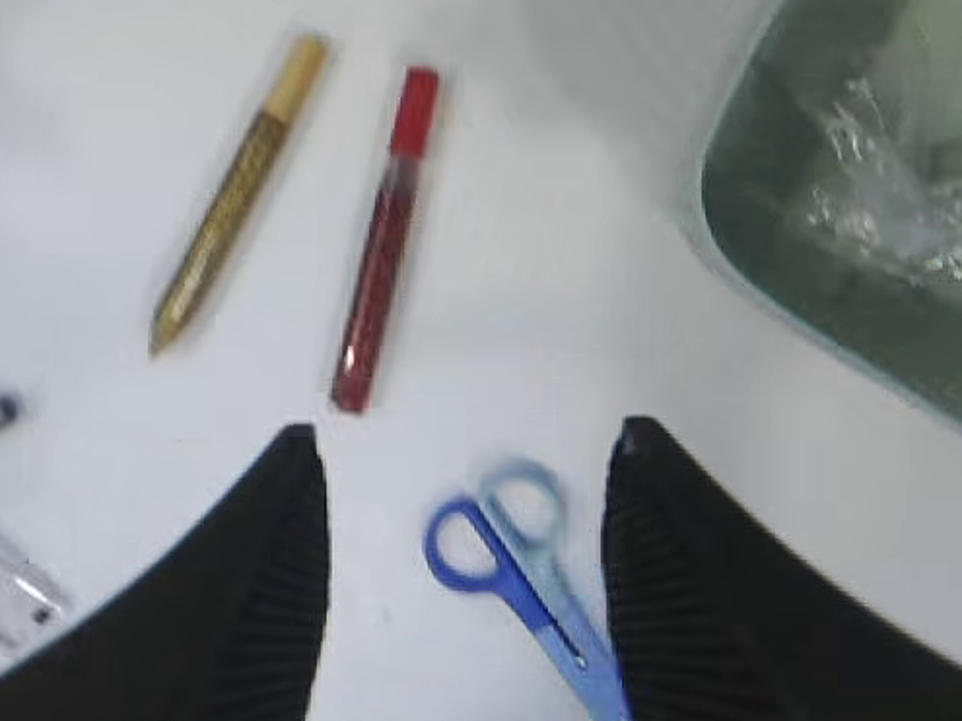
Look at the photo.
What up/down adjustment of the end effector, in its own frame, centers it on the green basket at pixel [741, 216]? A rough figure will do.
down by 2 in
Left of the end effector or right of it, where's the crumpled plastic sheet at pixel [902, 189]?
right
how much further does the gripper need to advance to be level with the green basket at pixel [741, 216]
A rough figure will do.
8 in
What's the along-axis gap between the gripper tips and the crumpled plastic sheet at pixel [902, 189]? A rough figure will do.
7 in
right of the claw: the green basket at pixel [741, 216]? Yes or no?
yes
